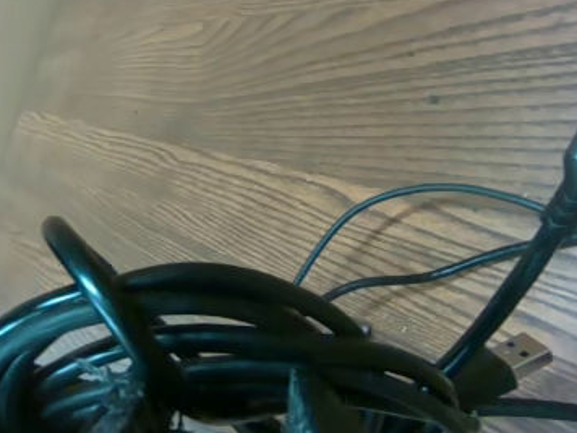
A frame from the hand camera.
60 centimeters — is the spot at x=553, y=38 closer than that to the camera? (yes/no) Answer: yes
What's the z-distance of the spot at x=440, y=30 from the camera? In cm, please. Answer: Roughly 30.9 centimeters from the viewpoint.
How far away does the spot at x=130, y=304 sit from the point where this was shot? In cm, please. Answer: I'd estimate 8.3 centimeters.
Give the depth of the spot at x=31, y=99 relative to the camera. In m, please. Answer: Approximately 0.799 meters.
